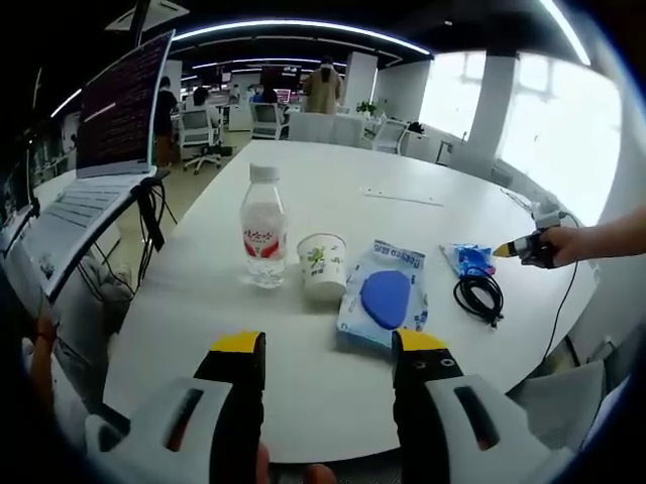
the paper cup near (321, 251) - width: 6 centimetres
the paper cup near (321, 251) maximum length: 9 centimetres
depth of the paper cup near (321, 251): 28 centimetres
